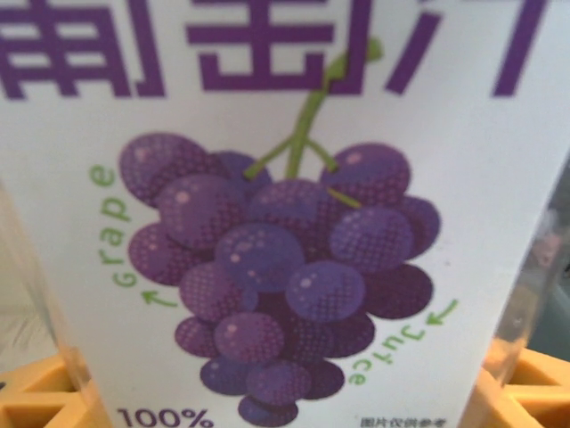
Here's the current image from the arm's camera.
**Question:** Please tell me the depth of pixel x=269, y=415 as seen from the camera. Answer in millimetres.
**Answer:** 51 mm

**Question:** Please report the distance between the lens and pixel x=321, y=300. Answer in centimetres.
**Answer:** 4.2 cm

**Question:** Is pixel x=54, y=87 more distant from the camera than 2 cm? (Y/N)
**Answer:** Y

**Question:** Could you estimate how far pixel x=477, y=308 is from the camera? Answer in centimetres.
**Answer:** 4.2 cm

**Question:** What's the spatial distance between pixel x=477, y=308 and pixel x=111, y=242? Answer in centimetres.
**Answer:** 4.4 cm

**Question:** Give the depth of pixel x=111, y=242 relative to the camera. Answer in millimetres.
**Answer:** 39 mm

